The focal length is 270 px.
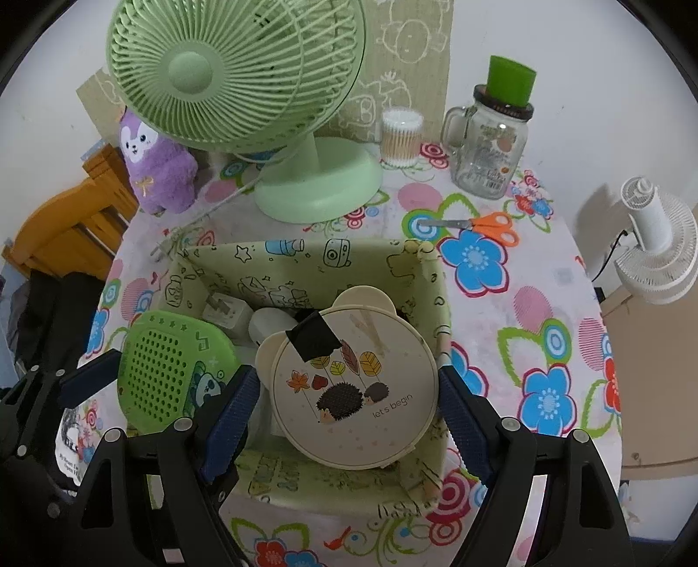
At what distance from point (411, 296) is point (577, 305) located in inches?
8.82

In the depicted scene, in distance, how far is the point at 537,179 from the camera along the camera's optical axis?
0.321 m

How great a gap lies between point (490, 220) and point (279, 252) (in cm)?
25.8

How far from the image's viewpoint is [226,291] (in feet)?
0.697

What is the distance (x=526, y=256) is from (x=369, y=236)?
188 millimetres

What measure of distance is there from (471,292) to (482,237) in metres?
0.077

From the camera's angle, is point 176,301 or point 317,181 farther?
point 317,181

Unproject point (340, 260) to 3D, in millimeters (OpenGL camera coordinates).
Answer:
(-4, 24, -169)

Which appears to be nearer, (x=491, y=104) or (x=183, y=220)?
(x=491, y=104)

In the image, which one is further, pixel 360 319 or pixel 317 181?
pixel 317 181

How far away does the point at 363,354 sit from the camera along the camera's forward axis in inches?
4.39

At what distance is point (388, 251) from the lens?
6.33 inches

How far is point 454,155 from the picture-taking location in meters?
0.293

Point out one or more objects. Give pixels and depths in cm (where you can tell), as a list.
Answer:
- glass mug jar [493, 144]
- cotton-swab tub [401, 137]: 29.4 cm
- green printed fabric bin [306, 255]: 16.9 cm
- white fan [658, 249]
- white charger plug [227, 311]: 20.0 cm
- round cream hedgehog box [353, 383]: 10.9 cm

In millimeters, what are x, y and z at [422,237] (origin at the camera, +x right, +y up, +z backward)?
(83, 67, -282)

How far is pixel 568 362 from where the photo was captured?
0.203 meters

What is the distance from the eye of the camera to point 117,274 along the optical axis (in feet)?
1.005

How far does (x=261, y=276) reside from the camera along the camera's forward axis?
19.0cm
